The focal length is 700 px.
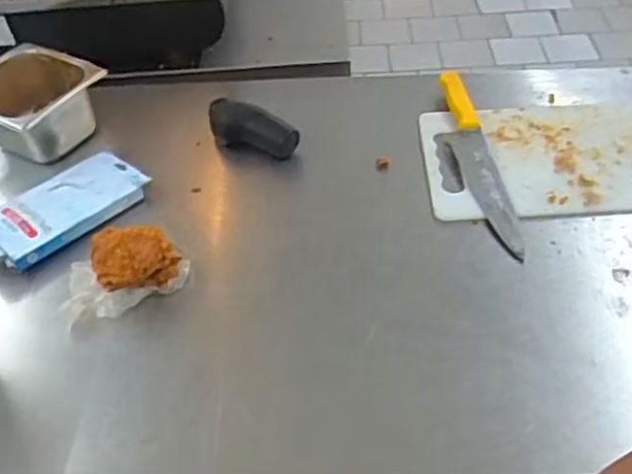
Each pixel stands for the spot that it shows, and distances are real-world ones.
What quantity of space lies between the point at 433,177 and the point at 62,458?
0.568 meters

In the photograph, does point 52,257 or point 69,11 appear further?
point 69,11

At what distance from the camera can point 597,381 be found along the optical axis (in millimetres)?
715

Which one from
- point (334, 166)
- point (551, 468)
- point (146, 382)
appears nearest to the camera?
point (551, 468)

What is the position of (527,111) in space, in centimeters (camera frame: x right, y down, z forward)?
(32.1, -19.1, 104.7)

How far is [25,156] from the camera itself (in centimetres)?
106.4

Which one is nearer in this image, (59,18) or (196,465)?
(196,465)

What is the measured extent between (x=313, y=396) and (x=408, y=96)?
0.554 meters

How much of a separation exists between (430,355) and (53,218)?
1.657ft

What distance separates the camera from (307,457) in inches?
26.93

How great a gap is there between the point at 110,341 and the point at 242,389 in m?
0.172

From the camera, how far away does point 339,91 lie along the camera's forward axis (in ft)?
3.664

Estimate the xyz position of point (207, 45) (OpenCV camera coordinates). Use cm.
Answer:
(-18.0, -31.8, 117.2)

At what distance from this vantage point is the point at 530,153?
3.214ft

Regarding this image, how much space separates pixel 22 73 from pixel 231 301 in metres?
0.534

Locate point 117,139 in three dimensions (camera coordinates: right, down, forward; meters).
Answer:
(-0.292, -0.144, 1.051)

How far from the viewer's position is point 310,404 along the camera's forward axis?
72.8cm

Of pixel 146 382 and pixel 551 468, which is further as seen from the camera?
pixel 146 382

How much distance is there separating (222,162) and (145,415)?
16.55 inches

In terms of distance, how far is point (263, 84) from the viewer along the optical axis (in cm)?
114.4

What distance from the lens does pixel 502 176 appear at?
0.945 meters

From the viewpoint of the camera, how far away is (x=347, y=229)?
0.916 m

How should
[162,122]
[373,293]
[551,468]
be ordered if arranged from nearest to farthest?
[551,468] → [373,293] → [162,122]
